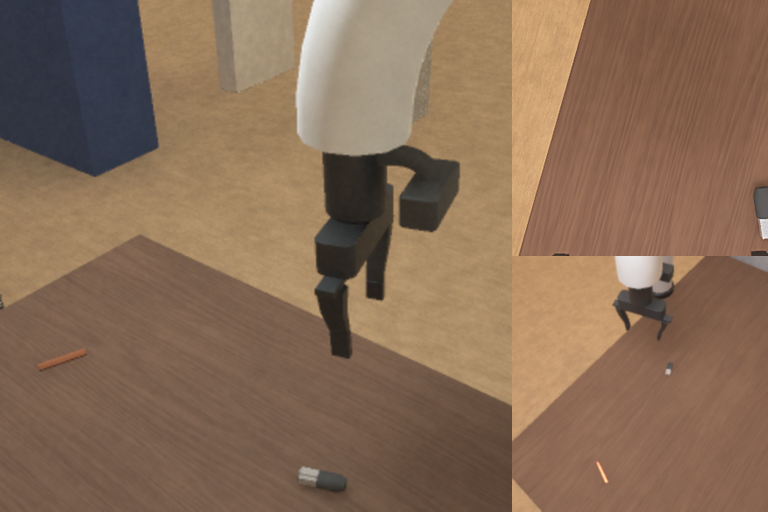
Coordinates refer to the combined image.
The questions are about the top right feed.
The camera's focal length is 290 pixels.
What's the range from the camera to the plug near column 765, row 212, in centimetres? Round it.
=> Somewhere near 20 centimetres.
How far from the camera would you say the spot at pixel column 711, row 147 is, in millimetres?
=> 221 millimetres.
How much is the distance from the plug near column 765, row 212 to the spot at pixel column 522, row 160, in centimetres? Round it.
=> The distance is about 104 centimetres.
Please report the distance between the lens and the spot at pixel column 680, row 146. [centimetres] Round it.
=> About 22 centimetres.
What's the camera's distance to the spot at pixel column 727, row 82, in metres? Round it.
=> Estimated at 0.22 metres.
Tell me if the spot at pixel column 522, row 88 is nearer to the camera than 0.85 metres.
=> No
